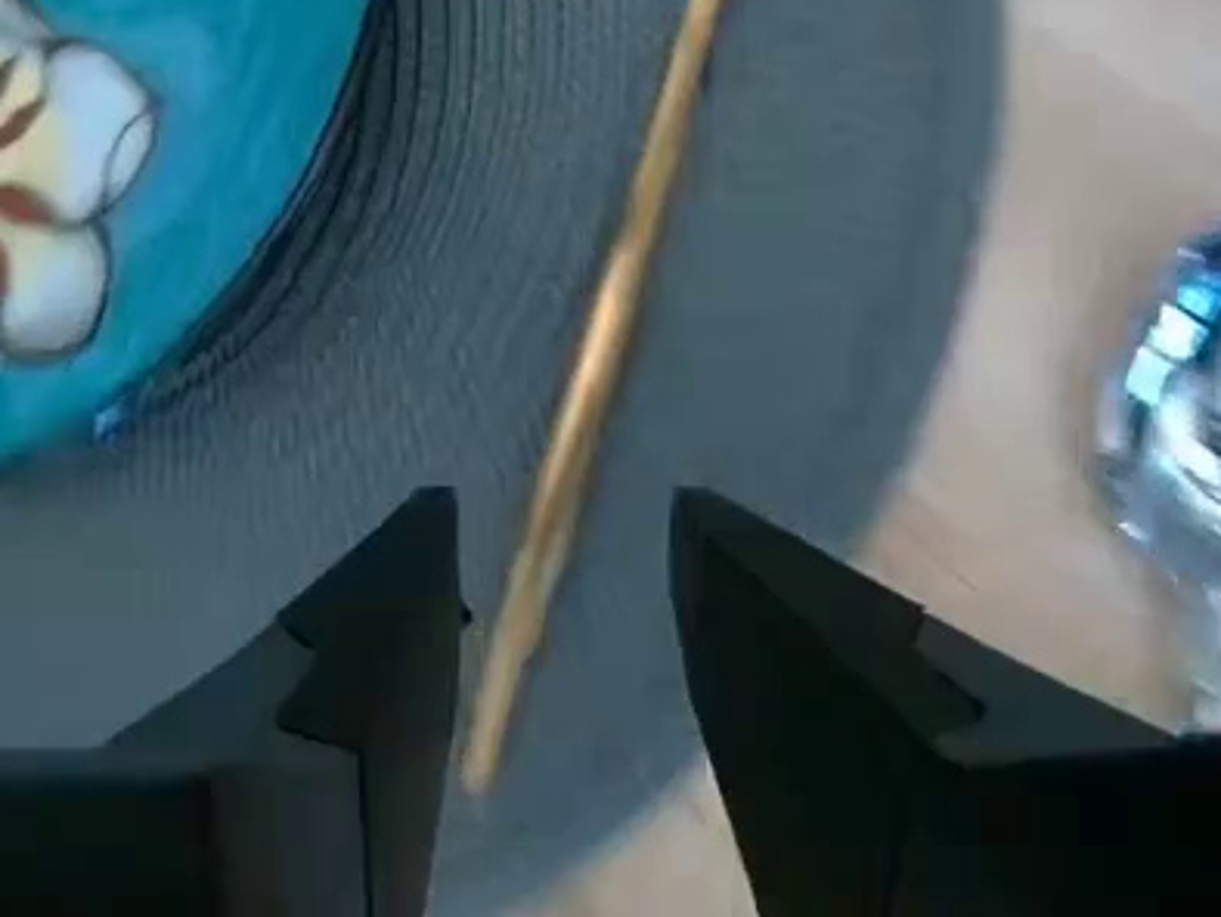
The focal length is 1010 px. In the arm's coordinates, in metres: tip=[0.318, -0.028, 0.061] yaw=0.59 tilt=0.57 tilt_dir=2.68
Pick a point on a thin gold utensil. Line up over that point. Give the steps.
Thin gold utensil: at (590, 394)
Spot straight below the gripper: (654, 518)
Error right in the image: about -0.010 m
Error up in the image: about 0.021 m
Image right, in the arm's axes = (cos(yaw), sin(yaw)) = (cos(0.59), sin(0.59)) = (0.831, 0.556)
Image up, in the arm's axes = (-sin(yaw), cos(yaw)) = (-0.556, 0.831)
Move = error right * image right + error up * image up = -0.010 * (0.831, 0.556) + 0.021 * (-0.556, 0.831) = (-0.020, 0.012) m
Target = tip + move = (0.318, -0.028) + (-0.020, 0.012) = (0.298, -0.016) m
Distance to move = sqrt((-0.020)^2 + 0.012^2) = 0.023 m
Lined up to begin with (within 0.02 m)? 0.023 >= 0.02, so no
